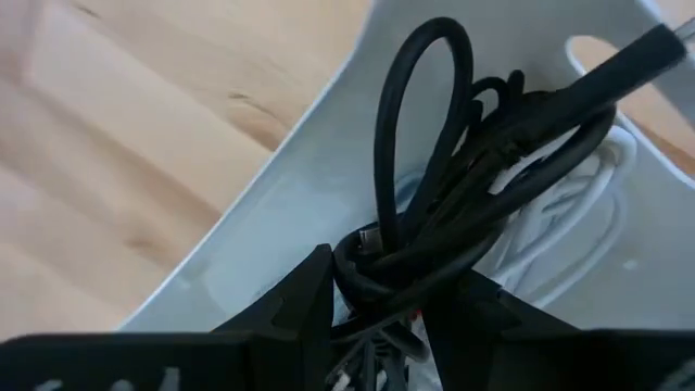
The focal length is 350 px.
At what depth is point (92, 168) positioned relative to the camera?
0.181 m

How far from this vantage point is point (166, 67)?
16.0 centimetres

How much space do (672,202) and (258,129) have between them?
18.2cm

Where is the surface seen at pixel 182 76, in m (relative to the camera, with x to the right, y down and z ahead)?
(-0.075, -0.056, 0.160)

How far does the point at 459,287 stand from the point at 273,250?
122 millimetres

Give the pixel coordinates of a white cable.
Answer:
(565, 212)

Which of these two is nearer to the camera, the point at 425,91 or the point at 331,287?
the point at 331,287

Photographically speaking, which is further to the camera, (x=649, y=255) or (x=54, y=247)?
(x=54, y=247)

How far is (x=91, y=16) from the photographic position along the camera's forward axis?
0.157 metres

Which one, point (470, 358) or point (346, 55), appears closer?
point (470, 358)

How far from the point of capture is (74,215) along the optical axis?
19.1cm

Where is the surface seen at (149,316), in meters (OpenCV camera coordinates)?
(-0.117, 0.071, 0.207)

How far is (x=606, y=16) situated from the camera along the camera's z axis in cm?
12.6

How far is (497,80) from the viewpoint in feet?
0.435

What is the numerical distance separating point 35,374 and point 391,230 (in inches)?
2.96

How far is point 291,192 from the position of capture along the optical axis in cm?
17.0

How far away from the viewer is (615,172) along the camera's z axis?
14.0 centimetres

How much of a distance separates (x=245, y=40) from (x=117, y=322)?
0.598ft
